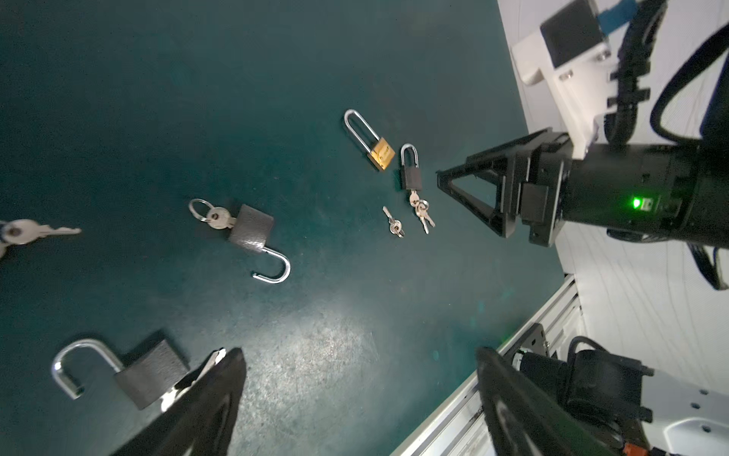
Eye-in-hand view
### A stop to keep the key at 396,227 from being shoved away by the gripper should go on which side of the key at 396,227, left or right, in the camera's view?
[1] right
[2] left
1

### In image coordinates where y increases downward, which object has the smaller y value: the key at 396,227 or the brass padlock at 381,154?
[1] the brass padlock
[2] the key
1

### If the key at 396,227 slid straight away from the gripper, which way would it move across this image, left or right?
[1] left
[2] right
2

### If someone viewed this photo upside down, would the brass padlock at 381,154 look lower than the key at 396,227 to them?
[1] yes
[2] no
1

